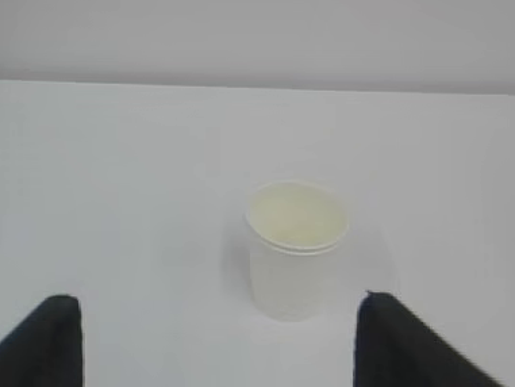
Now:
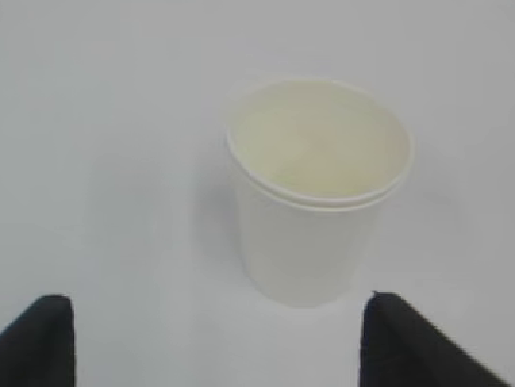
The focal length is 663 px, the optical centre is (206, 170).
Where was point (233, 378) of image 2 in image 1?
[242, 358]
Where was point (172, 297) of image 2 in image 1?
[207, 311]
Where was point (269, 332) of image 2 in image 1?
[266, 334]
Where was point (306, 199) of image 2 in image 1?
[287, 248]
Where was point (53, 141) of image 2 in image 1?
[133, 214]
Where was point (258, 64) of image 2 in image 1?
[269, 170]
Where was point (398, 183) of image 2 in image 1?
[339, 244]
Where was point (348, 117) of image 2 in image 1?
[317, 207]
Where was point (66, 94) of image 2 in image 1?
[141, 183]
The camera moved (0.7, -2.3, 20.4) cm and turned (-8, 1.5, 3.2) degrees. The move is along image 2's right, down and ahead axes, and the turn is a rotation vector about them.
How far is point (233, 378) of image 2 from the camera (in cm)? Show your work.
In image 1: (242, 358)
Lens distortion: small
Without the rotation = (242, 358) rotated by (8, -1.5, -3.2) degrees = (231, 259)
Disparity in y = 259 - 378 = -119 px
Pixels from centre = 259 - 170 = 89 px
Depth = (focal length × move down - pixels from centre × move ahead) / disparity = (663 × (-2.3) - 89 × 20.4) / (-119) = (-1524.9 - 1815.6) / (-119) = -3340.5 / (-119) = 28.1 cm
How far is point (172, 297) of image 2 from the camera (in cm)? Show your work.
In image 1: (207, 311)
Lens distortion: small
Without the rotation = (207, 311) rotated by (8, -1.5, -3.2) degrees = (195, 217)
Disparity in y = 217 - 297 = -80 px
Pixels from centre = 217 - 170 = 47 px
Depth = (focal length × move down - pixels from centre × move ahead) / disparity = (663 × (-2.3) - 47 × 20.4) / (-80) = (-1524.9 - 958.8) / (-80) = -2483.7 / (-80) = 31.0 cm
